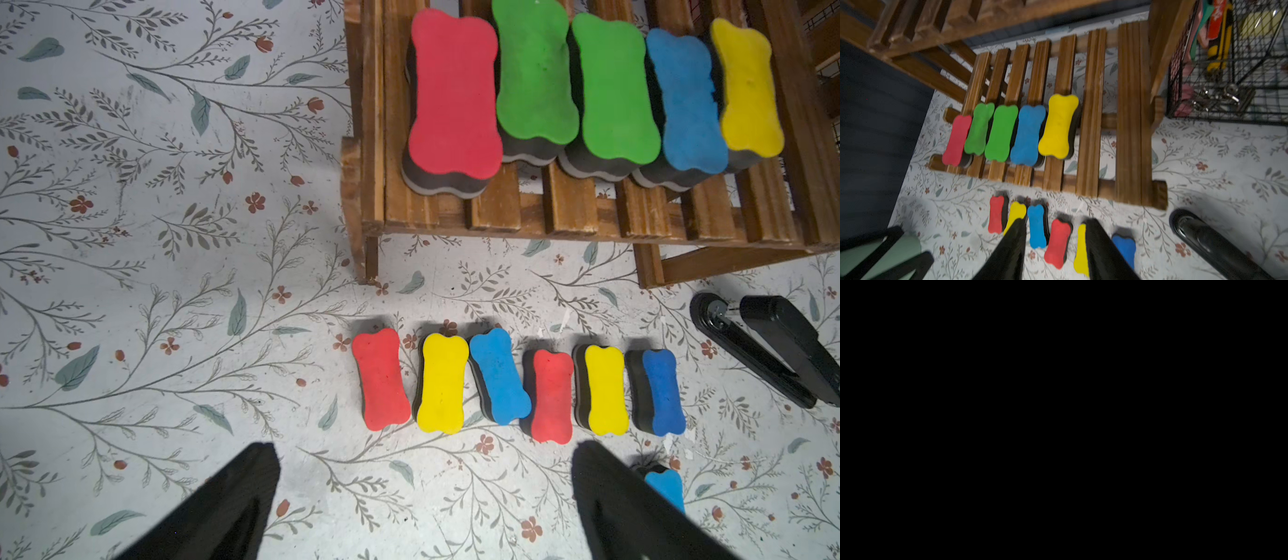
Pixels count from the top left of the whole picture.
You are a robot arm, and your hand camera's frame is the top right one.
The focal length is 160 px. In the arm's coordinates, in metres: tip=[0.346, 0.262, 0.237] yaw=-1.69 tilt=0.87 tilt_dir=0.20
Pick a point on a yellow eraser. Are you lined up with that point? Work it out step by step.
Yellow eraser: at (1059, 126)
Where the gripper would land if it went straight down: (1098, 207)
Gap right in the picture: about -0.019 m
Gap up in the picture: about 0.086 m
Picture right, in the arm's axes = (cos(yaw), sin(yaw)) = (cos(-1.69), sin(-1.69)) = (-0.119, -0.993)
Picture up, in the arm's axes = (-sin(yaw), cos(yaw)) = (0.993, -0.119)
Move = gap right * picture right + gap up * picture up = -0.019 * (-0.119, -0.993) + 0.086 * (0.993, -0.119) = (0.088, 0.009) m
New position = tip + move = (0.346, 0.262) + (0.088, 0.009) = (0.434, 0.271) m
Length of the move = sqrt(0.088^2 + 0.009^2) = 0.088 m
Lined up (within 0.02 m)? 0.088 >= 0.02, so no
